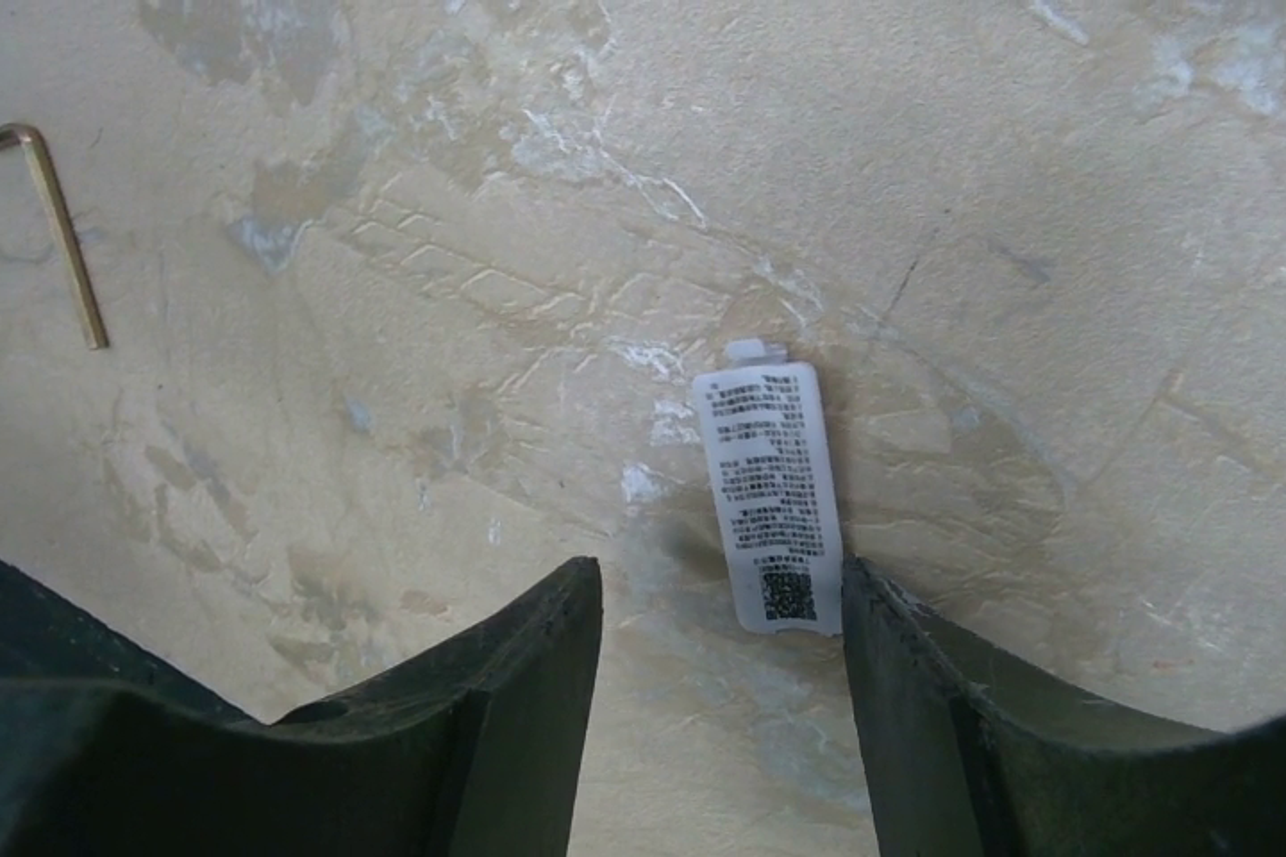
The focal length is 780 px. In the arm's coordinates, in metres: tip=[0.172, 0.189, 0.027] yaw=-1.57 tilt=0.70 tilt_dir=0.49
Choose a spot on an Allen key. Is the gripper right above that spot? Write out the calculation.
Allen key: pixel (11, 134)
Where the gripper would land: (735, 561)
Offset right in the picture ≈ -0.204 m
Offset up in the picture ≈ 0.094 m
Picture right, in the arm's axes = (cos(yaw), sin(yaw)) = (cos(-1.57), sin(-1.57)) = (0.001, -1.000)
Picture up, in the arm's axes = (-sin(yaw), cos(yaw)) = (1.000, 0.001)
Move = offset right × picture right + offset up × picture up = -0.204 × (0.001, -1.000) + 0.094 × (1.000, 0.001) = (0.094, 0.204) m
New position = tip + move = (0.172, 0.189) + (0.094, 0.204) = (0.266, 0.393) m
Distance to move = √(0.094² + 0.204²) = 0.225 m
Lined up (within 0.02 m)? 0.225 ≥ 0.02, so no
